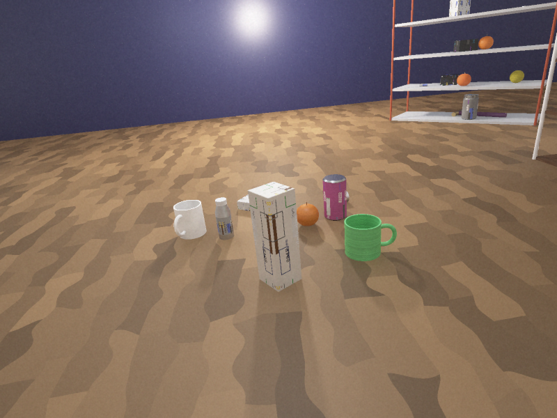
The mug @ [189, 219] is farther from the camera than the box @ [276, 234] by 287 millimetres.
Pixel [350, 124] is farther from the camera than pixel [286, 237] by 1637 millimetres.
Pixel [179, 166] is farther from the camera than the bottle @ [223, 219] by 801 millimetres.
